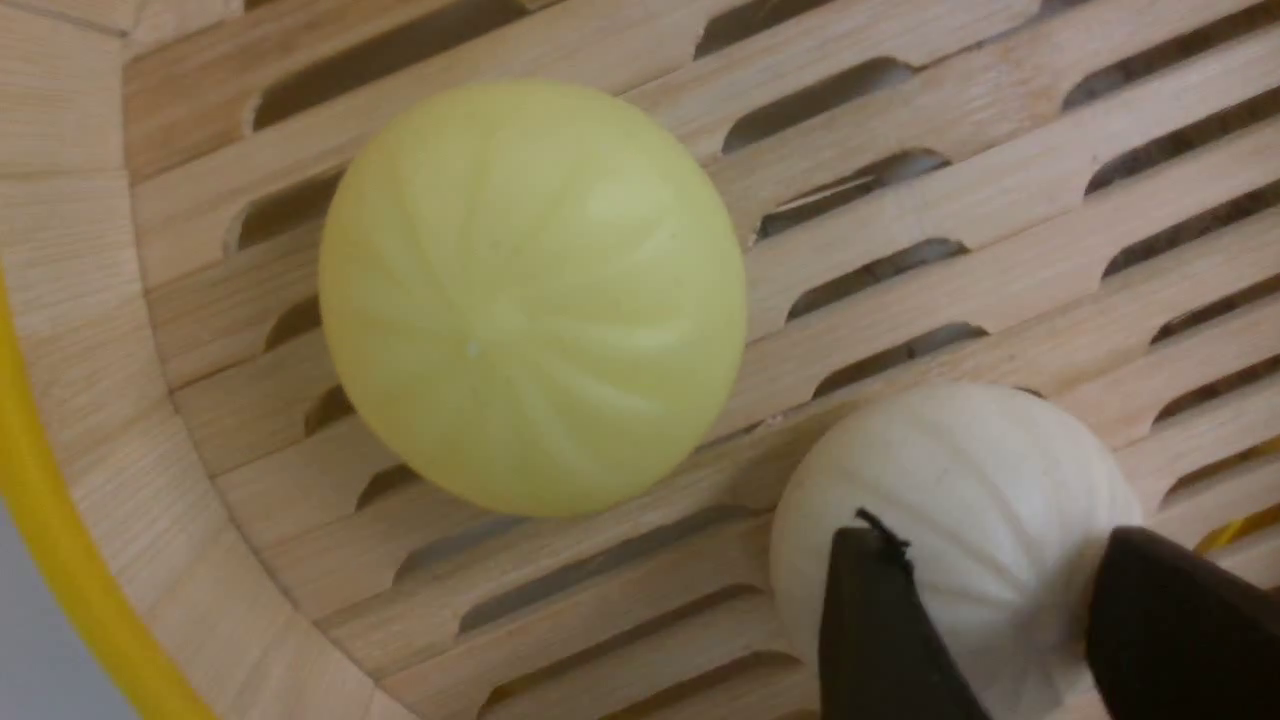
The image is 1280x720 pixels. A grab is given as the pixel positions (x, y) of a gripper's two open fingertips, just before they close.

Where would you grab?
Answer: [[251, 263], [809, 311]]

